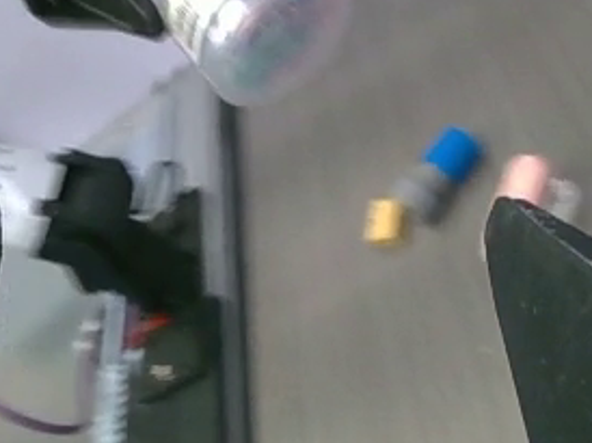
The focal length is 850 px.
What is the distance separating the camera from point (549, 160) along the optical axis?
545 millimetres

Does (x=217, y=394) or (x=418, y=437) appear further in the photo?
(x=217, y=394)

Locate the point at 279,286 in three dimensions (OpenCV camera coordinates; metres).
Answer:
(-0.013, 0.047, 0.654)

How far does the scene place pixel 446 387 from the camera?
1.679 feet

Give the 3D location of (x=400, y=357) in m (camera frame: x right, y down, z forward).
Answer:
(0.064, 0.083, 0.545)

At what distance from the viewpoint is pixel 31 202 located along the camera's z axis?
60.4 cm

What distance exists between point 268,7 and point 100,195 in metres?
0.397

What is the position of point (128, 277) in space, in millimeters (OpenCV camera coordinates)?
(-129, 42, 656)

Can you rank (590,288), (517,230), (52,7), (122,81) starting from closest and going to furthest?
(590,288) < (517,230) < (52,7) < (122,81)

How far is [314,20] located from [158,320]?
18.32 inches

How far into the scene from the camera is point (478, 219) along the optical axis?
0.560 metres

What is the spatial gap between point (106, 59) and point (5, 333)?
313mm

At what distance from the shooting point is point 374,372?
552 millimetres

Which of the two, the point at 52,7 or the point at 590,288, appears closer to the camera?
the point at 590,288

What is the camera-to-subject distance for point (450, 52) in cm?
66.2

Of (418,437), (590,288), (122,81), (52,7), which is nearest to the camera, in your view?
(590,288)

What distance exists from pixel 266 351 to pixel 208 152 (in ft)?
0.831

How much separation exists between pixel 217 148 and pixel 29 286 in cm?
27.7

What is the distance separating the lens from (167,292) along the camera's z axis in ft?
2.233

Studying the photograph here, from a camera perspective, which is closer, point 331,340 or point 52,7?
point 52,7

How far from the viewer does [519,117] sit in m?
0.579

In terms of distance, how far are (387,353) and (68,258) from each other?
0.812 feet

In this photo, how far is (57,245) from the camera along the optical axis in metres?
0.622
